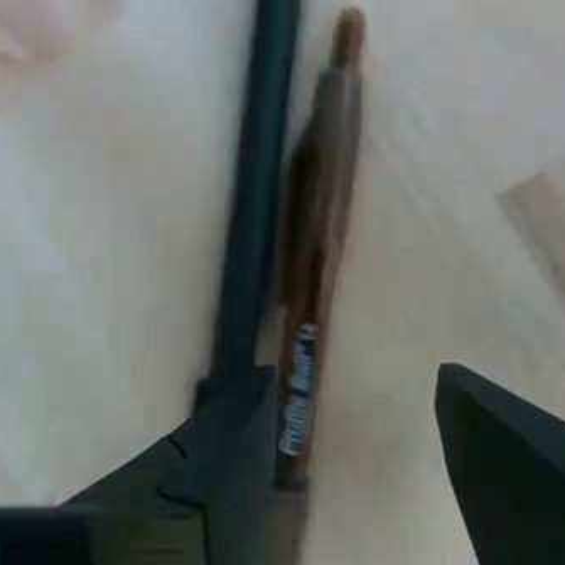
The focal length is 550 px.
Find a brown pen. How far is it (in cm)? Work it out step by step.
Pixel: (324, 157)
Endpoints: (282, 243), (342, 252)
Size in the image = sqrt((342 - 282)^2 + (252 - 243)^2) = 61 px
Physical size: about 1.3 cm
Distance = focal length * physical size / size in the image = 550 * 1.3 / 61 = 11.7 cm
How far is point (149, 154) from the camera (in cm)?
12.5
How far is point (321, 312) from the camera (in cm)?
11.6
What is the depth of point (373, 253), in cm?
11.9
